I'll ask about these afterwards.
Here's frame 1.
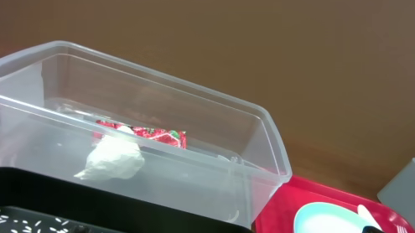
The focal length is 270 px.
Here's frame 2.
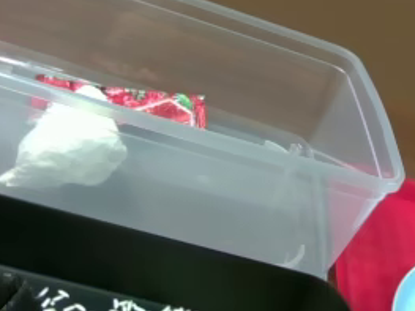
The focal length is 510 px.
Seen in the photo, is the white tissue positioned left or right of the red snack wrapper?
left
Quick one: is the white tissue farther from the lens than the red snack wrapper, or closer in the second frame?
closer
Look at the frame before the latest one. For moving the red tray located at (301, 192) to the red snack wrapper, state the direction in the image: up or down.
up
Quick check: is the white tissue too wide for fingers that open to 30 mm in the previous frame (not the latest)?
Yes
